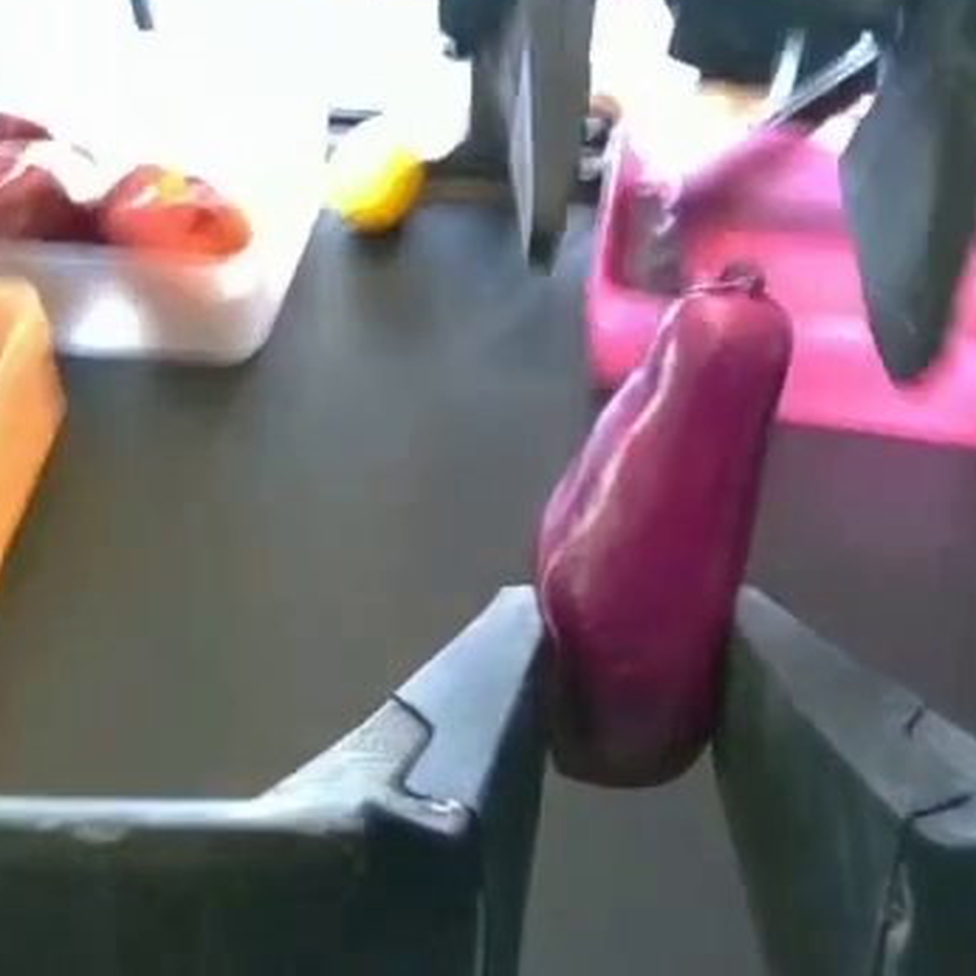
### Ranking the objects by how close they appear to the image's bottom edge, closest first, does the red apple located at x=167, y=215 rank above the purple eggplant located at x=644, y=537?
no

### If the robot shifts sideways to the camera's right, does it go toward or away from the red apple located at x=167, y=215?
away from

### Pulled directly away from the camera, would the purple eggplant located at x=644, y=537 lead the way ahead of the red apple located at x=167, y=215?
no

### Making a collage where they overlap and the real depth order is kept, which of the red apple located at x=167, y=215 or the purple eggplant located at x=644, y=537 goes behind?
the red apple

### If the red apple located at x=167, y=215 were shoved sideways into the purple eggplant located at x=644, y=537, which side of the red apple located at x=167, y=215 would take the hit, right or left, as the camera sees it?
right

